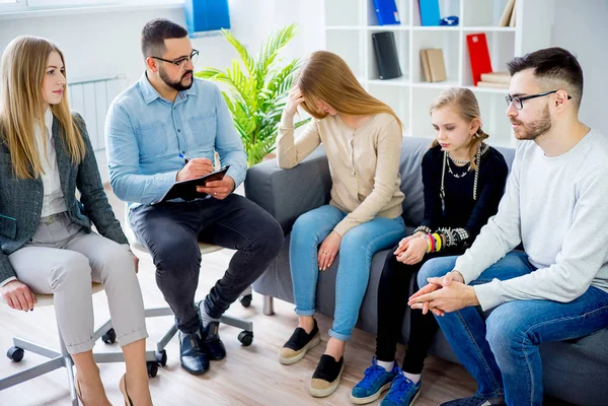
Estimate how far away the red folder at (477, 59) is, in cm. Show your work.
Edge pixels: (469, 33), (477, 85)
Real span ≈ 28.4 cm
Span in the image = √((477 - 469)² + (85 - 33)²) = 53 px
Focal length ≈ 700 px
Distance from the camera = focal length × real span / span in the image = 700 × 28.4 / 53 = 375.1 cm
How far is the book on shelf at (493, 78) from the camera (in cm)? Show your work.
Edge pixels: (480, 77), (509, 77)
Real span ≈ 15.6 cm
Span in the image = 509 - 480 = 29 px
Distance from the camera = focal length × real span / span in the image = 700 × 15.6 / 29 = 376.6 cm
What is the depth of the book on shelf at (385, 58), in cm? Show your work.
Edge pixels: (383, 31), (391, 79)
Real span ≈ 29.7 cm
Span in the image = √((391 - 383)² + (79 - 31)²) = 49 px
Distance from the camera = focal length × real span / span in the image = 700 × 29.7 / 49 = 424.3 cm
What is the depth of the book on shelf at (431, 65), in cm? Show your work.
Edge pixels: (433, 48), (433, 82)
Real span ≈ 19.9 cm
Span in the image = 82 - 48 = 34 px
Distance from the camera = focal length × real span / span in the image = 700 × 19.9 / 34 = 409.7 cm
